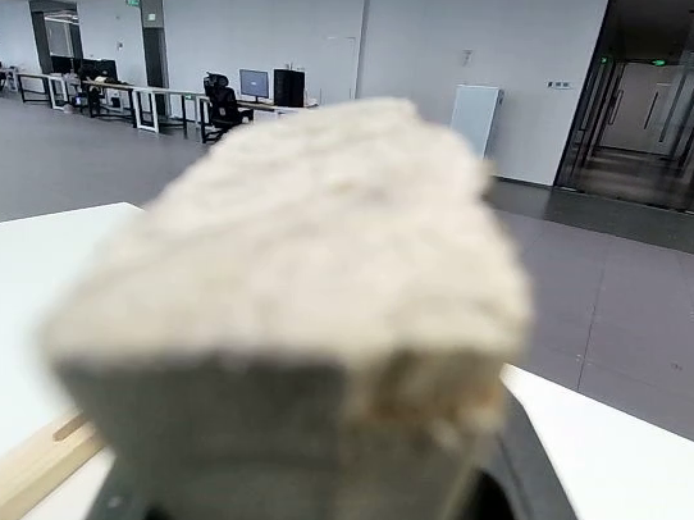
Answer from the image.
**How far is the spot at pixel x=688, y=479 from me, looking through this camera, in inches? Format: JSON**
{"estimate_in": 12}

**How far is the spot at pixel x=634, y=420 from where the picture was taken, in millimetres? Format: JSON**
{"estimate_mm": 352}

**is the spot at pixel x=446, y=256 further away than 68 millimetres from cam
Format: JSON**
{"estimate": false}

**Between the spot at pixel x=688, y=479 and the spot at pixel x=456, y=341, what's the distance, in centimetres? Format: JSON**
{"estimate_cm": 39}

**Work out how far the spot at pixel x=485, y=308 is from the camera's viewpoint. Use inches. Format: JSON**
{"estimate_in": 2}

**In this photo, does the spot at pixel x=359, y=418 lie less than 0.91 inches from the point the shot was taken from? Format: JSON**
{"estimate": false}

